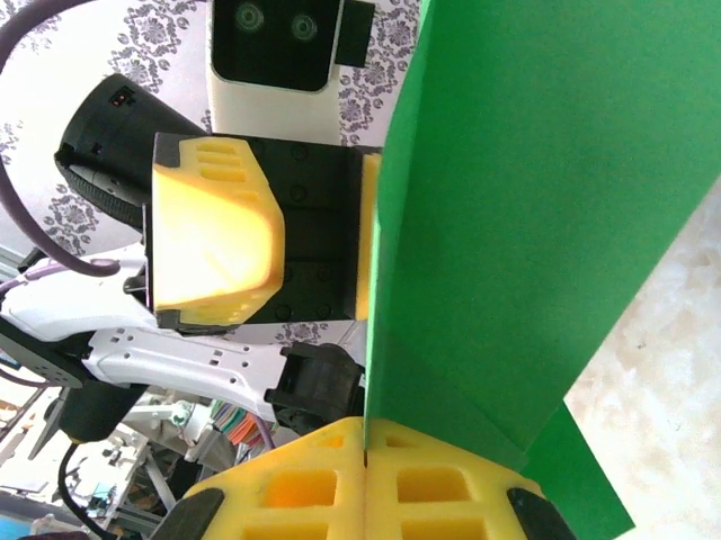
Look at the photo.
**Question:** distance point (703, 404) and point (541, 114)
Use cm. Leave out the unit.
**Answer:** 24.3

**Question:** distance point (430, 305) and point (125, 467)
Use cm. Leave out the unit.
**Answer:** 403.8

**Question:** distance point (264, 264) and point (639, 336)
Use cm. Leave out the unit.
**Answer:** 29.5

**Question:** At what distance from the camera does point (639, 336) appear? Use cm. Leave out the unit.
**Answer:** 29.6

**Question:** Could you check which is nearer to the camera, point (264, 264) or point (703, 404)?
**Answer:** point (264, 264)

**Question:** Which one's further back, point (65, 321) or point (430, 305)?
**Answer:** point (65, 321)

